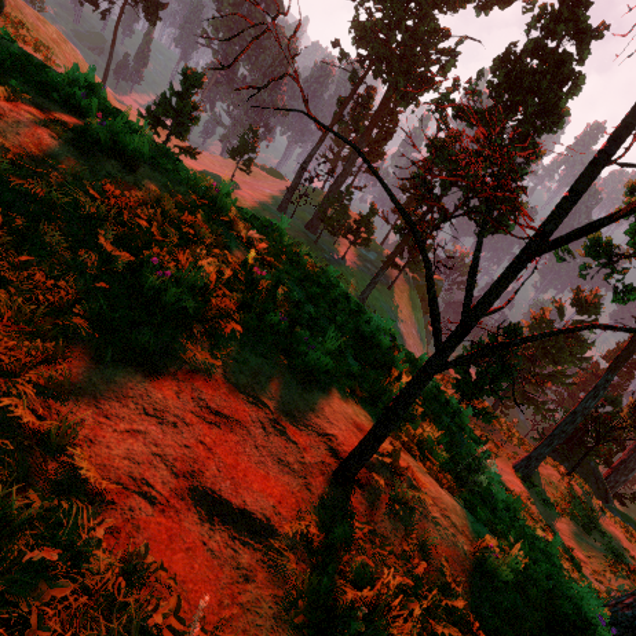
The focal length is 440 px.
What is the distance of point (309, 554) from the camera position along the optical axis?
9.93 feet

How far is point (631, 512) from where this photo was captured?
62650mm

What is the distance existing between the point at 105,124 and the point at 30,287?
271cm

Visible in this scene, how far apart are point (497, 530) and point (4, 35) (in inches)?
348

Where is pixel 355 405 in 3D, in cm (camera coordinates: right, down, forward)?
(44, 101, 505)

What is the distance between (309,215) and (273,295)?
50.0m

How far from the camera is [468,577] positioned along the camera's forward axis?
12.7 ft

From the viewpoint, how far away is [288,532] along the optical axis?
3058 mm

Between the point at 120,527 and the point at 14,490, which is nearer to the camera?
the point at 14,490

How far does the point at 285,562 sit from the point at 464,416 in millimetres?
7598

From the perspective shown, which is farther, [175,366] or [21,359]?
[175,366]

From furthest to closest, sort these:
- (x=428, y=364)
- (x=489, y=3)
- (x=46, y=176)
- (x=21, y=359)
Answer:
1. (x=489, y=3)
2. (x=46, y=176)
3. (x=428, y=364)
4. (x=21, y=359)

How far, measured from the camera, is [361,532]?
11.3 feet

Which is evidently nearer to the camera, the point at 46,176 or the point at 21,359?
the point at 21,359

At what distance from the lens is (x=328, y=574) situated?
2.86 meters

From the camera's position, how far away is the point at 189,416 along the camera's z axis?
3308mm

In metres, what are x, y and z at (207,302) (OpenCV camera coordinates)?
(-1.05, -0.15, 4.23)

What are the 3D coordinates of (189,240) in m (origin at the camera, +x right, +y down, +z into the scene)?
(-1.37, -0.83, 4.74)

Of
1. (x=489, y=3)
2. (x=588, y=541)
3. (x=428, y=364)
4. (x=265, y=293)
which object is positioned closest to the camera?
(x=428, y=364)

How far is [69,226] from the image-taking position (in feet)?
12.6

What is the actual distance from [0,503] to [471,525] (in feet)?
13.4

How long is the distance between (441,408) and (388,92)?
3616 cm

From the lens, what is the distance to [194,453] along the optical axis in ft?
10.1
